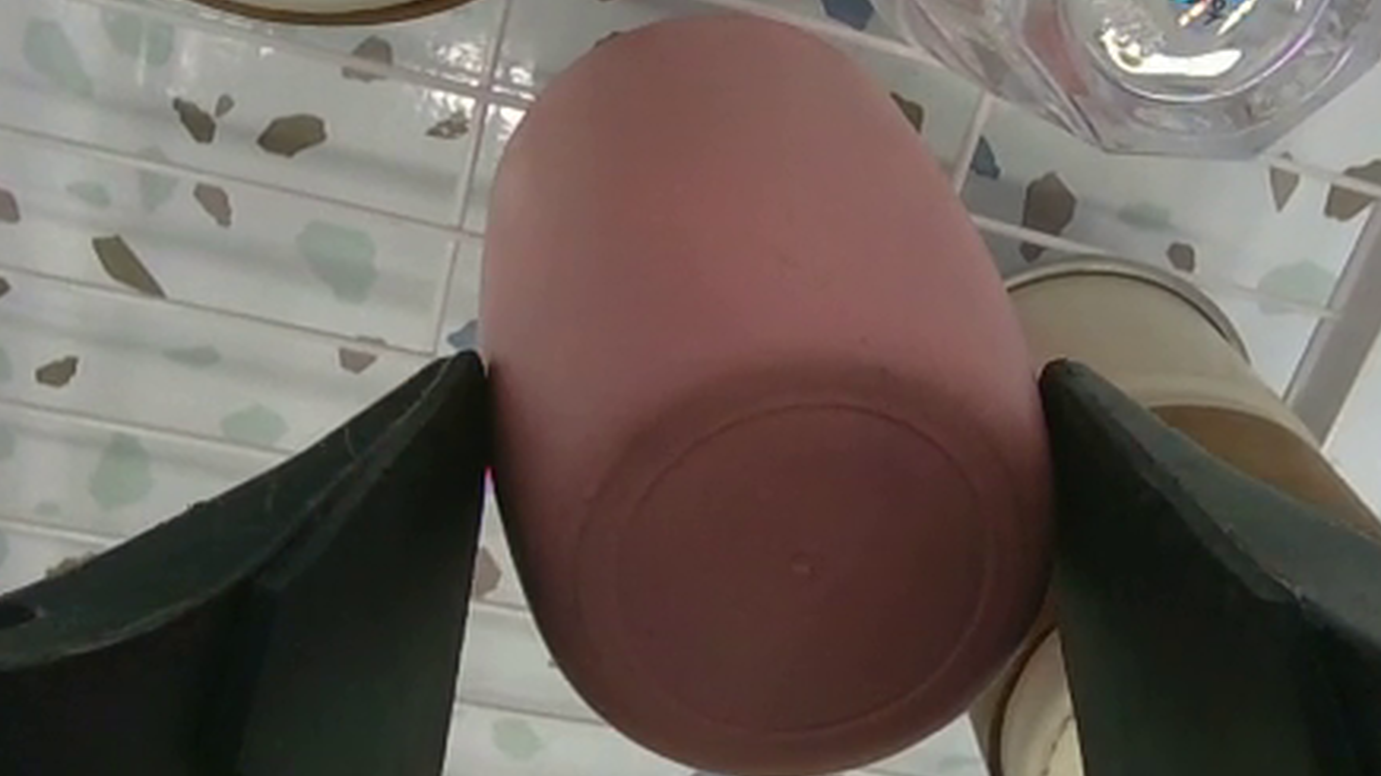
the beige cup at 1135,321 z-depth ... 21.4 centimetres
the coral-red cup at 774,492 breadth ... 5.4 centimetres
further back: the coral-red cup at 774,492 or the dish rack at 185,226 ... the dish rack
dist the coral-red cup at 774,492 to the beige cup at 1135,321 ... 11.9 centimetres
